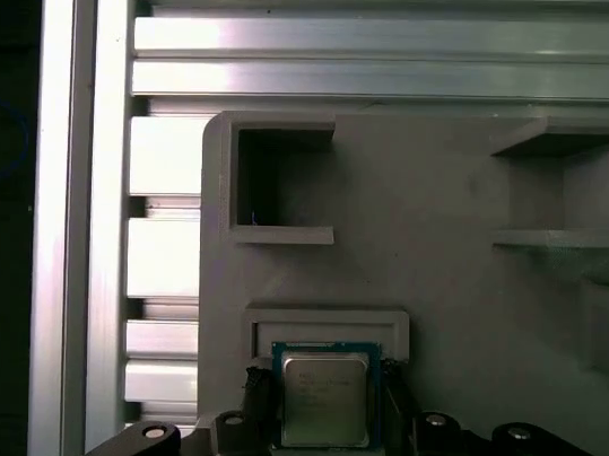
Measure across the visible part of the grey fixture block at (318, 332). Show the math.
Actual size ≈ 5.7 cm
Edge pixels: (243, 332), (409, 332)
Size in the image = 409 − 243 = 166 px
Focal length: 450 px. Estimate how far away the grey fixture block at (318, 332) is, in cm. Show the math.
Depth = focal length × actual size / size in the image = 450 × 5.7 / 166 = 15.5 cm
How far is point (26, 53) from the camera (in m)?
1.047
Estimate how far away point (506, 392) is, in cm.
16.4
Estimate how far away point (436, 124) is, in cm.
16.7
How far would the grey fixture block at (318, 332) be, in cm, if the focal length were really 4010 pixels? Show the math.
Depth = focal length × actual size / size in the image = 4010 × 5.7 / 166 = 137.7 cm
